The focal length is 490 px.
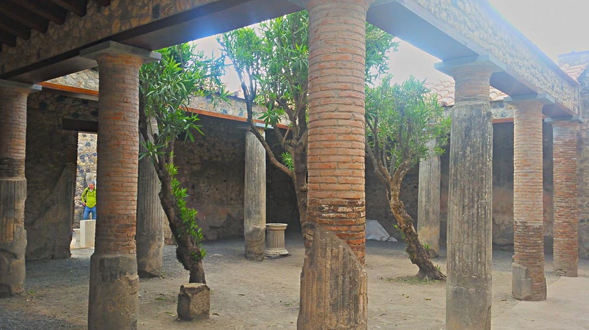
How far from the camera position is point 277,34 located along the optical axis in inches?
268

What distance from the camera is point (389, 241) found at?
595 inches

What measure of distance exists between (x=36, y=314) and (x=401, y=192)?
11.5 m

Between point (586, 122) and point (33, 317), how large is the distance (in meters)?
12.2

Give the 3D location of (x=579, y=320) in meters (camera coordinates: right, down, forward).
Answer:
(3.89, 2.12, 6.62)

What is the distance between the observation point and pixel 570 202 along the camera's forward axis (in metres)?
9.80

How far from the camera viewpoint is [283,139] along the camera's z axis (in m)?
6.88

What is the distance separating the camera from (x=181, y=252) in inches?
275

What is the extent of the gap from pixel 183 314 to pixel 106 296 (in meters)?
1.10

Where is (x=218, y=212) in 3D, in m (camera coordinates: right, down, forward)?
(-2.24, 1.40, 14.35)

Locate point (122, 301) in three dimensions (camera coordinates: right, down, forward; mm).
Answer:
(-1876, 1492, 5305)

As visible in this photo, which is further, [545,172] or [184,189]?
[545,172]

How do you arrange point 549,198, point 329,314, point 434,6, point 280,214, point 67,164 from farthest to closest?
point 280,214, point 549,198, point 67,164, point 434,6, point 329,314

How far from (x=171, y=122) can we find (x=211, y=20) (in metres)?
2.45

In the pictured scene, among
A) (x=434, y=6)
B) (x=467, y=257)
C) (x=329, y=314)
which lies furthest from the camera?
(x=467, y=257)

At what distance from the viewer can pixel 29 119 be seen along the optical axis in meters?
9.84

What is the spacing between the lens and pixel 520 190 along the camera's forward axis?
7.89 m

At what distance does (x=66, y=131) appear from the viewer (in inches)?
411

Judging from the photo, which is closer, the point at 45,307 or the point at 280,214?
the point at 45,307

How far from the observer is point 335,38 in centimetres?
366

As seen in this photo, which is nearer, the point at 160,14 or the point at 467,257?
the point at 160,14

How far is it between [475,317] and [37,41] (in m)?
6.43

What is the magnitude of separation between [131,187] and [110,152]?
0.45 m
